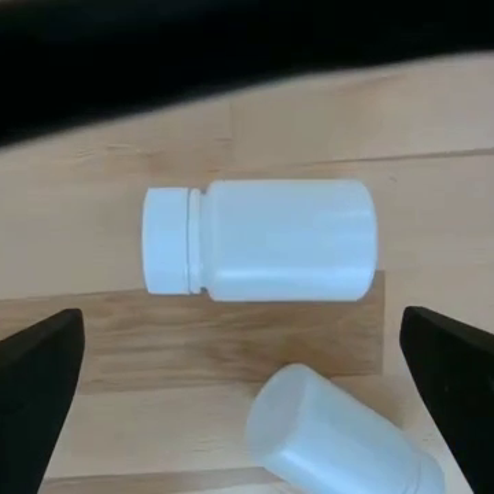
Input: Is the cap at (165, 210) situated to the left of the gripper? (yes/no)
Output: Yes.
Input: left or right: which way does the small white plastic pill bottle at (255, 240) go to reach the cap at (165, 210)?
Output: Left.
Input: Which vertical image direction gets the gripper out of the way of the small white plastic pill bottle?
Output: Down.
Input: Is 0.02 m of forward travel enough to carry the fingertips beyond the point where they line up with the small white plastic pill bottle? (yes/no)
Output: No.
